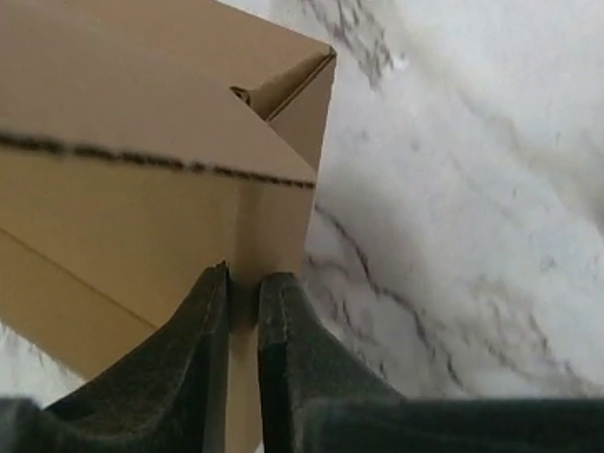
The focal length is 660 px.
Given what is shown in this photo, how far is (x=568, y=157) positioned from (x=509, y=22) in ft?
0.163

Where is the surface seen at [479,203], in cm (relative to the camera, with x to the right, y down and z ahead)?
(5.8, -0.8, 21.7)

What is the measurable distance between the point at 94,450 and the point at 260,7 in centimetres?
22.6

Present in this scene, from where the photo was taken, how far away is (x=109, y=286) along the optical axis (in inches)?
7.25

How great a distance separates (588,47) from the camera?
21.3cm

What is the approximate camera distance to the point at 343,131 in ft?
0.758

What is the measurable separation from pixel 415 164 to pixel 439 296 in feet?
0.146

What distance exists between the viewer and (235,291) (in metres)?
0.135

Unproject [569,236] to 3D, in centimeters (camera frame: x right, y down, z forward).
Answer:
(8.4, 0.3, 20.9)

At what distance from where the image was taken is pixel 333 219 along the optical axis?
229 millimetres

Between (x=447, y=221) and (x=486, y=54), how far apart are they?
0.190 ft

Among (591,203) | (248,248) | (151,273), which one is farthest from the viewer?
(591,203)

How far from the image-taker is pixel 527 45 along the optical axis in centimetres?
21.7

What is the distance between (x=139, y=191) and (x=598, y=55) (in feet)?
0.493

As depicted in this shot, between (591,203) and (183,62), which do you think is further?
(591,203)

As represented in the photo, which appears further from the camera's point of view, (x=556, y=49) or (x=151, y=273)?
(x=556, y=49)

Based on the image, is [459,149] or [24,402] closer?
[24,402]

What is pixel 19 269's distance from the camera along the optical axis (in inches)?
7.49

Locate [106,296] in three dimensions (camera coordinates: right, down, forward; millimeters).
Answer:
(-56, 20, 185)

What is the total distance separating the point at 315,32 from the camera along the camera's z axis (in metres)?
0.237

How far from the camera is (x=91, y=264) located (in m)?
0.183

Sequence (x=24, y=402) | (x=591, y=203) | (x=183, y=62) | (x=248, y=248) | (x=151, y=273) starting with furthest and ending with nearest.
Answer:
1. (x=591, y=203)
2. (x=151, y=273)
3. (x=248, y=248)
4. (x=183, y=62)
5. (x=24, y=402)

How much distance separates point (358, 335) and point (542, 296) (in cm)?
6.0
